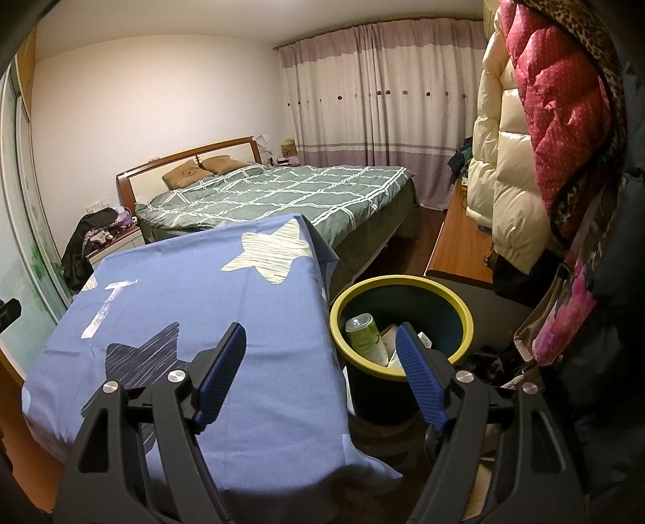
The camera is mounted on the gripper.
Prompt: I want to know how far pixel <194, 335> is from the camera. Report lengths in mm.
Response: 308 mm

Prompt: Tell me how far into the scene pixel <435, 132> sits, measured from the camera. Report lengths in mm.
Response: 2375 mm

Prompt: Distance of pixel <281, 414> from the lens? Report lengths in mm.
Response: 206 mm

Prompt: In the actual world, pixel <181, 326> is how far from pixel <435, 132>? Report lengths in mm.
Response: 3046 mm

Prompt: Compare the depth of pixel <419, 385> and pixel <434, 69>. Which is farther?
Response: pixel <434, 69>

